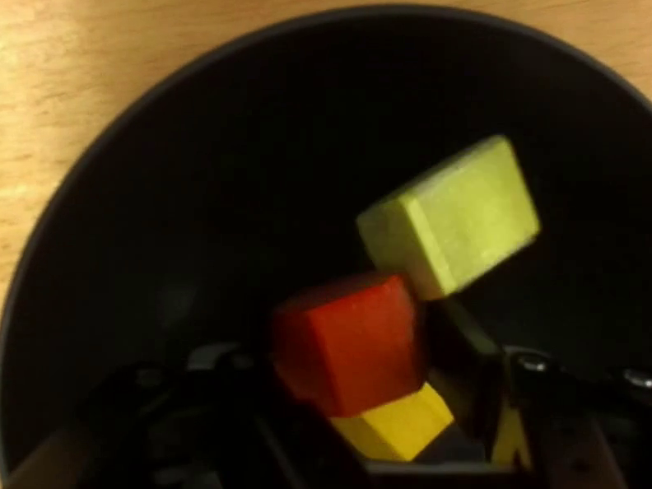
The black round bowl has a depth from the camera of 172mm.
Of the yellow block located at (398, 426) and the red block located at (347, 344), the lower depth value goes to the red block.
In reality, the yellow-green block located at (454, 223) is 29mm wide.
In real life, the yellow-green block located at (454, 223) is about 42mm long.
In this image, the depth of the yellow-green block located at (454, 223) is roughly 148mm.
